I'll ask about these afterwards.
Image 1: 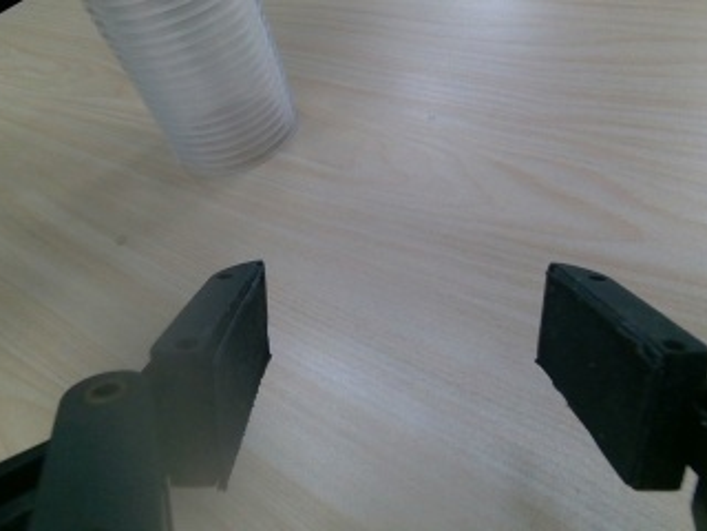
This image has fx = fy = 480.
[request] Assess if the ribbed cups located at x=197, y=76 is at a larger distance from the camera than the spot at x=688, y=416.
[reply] yes
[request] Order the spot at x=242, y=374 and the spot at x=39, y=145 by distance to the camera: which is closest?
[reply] the spot at x=242, y=374
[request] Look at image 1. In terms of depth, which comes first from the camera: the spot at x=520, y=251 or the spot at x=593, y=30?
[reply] the spot at x=520, y=251
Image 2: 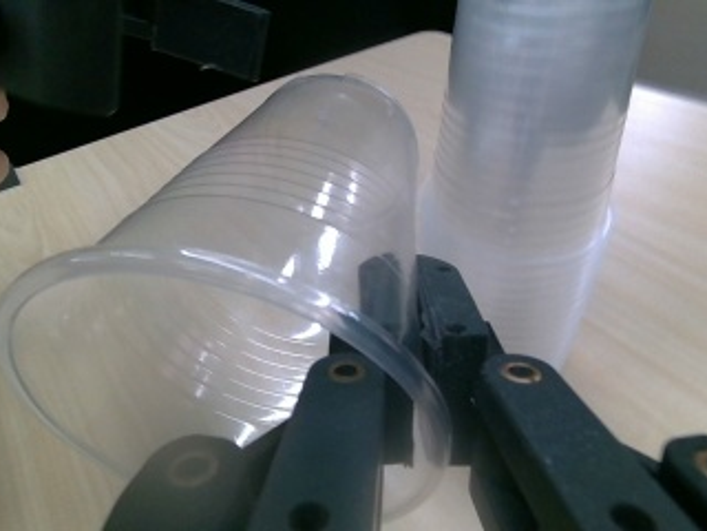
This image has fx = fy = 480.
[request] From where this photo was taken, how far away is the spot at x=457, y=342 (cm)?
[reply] 8.1 centimeters
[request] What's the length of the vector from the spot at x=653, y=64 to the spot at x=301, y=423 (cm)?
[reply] 164.2 centimeters
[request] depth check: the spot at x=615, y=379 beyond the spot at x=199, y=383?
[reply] yes
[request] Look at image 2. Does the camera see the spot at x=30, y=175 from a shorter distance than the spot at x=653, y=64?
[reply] yes
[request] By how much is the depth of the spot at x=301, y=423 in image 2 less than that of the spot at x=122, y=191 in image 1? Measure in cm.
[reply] 19.2 centimeters
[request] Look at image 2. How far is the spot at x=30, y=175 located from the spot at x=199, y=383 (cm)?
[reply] 36.5 centimeters
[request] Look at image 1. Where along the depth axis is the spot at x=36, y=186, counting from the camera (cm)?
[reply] 27.3 centimeters
